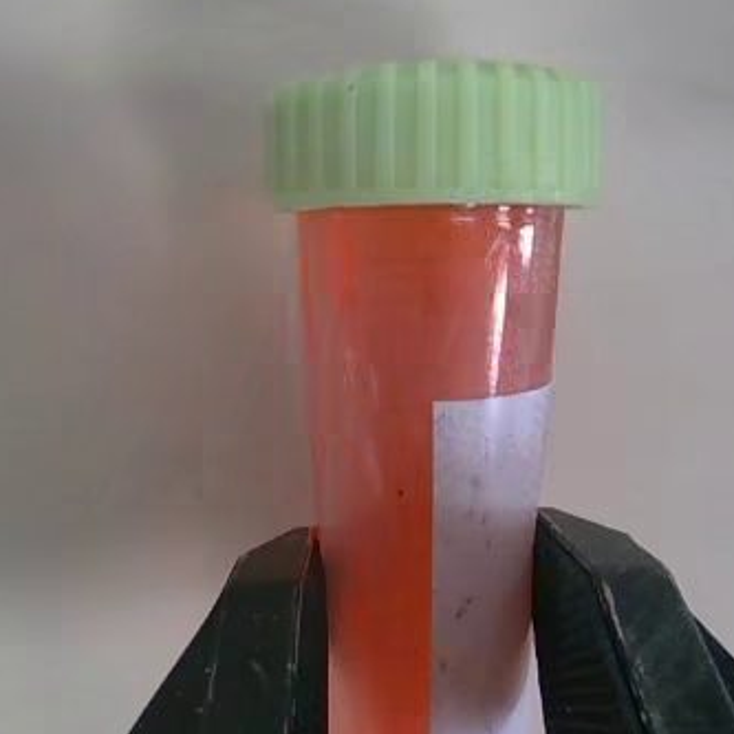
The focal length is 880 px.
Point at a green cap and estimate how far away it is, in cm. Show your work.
Location: (400, 133)
Edges: (271, 137), (597, 130)
Apparent size = sqrt((597 - 271)**2 + (137 - 130)**2) = 326 px
True size ~ 3.0 cm
Depth = focal length * true size / apparent size = 880 * 3.0 / 326 = 8.1 cm
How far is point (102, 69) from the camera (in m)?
0.103
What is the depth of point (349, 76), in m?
0.076
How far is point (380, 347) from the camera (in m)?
0.082
